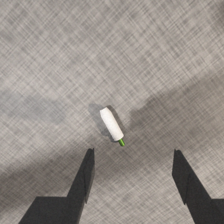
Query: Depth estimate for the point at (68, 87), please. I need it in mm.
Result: About 188 millimeters.
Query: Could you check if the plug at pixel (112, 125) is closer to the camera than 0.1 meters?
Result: nope
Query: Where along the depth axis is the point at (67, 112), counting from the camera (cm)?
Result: I'd estimate 19.6 centimeters.
